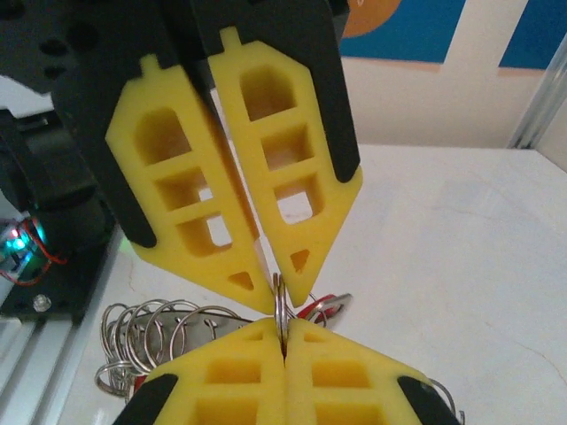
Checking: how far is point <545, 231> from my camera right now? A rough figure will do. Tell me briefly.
46 cm from the camera.
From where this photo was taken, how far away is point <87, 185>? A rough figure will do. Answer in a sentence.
The camera is 32 cm from point <87, 185>.
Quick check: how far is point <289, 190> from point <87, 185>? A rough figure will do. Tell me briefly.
Around 30 cm.
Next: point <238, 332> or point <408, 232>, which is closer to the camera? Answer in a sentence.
It's point <238, 332>.
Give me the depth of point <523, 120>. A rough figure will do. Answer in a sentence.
It's roughly 69 cm from the lens.
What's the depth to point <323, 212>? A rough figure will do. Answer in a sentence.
Its depth is about 8 cm.
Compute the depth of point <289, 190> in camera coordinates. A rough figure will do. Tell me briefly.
Somewhere near 8 cm.
